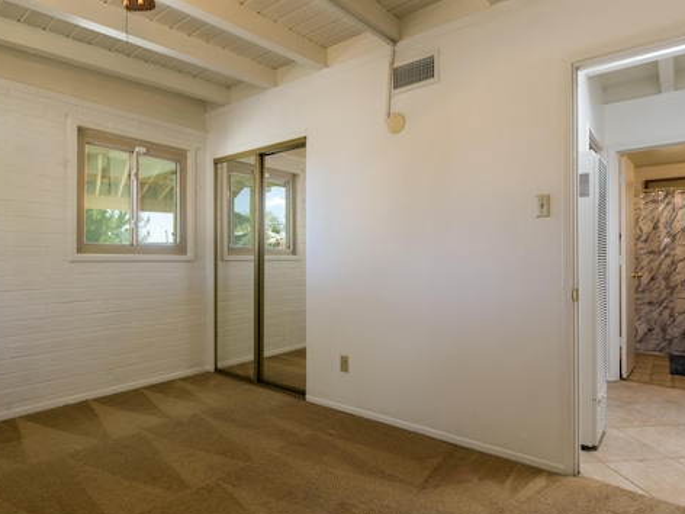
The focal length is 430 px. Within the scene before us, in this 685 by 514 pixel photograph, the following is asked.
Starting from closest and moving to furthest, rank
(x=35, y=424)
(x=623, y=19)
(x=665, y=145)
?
(x=623, y=19) → (x=35, y=424) → (x=665, y=145)

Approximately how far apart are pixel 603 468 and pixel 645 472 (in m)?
0.20

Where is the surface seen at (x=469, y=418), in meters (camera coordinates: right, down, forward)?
(0.76, 0.97, 2.52)

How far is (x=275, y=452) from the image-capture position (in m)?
2.51

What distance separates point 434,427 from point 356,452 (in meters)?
0.54

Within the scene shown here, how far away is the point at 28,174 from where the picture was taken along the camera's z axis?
10.6ft

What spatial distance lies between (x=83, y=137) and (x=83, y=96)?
319 mm

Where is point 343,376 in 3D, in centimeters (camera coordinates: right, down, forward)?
(1, 91, 320)

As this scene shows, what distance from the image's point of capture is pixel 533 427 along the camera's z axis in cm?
228

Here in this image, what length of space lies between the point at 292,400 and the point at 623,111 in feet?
12.9

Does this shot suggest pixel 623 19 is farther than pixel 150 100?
No

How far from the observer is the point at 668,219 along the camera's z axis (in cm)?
526

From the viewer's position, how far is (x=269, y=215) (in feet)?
13.2

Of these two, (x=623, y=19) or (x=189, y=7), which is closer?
(x=623, y=19)

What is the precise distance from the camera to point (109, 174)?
3.74 metres

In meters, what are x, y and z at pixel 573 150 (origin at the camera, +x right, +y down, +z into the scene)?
(1.20, -0.55, 2.18)

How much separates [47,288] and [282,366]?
1980mm

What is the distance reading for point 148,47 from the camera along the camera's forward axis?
301 cm

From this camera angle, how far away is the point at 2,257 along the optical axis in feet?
10.2

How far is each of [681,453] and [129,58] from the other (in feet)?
15.4

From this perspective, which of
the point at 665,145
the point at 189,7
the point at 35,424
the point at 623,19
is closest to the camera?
the point at 623,19

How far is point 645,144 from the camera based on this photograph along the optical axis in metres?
3.77

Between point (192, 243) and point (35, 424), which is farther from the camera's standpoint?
point (192, 243)
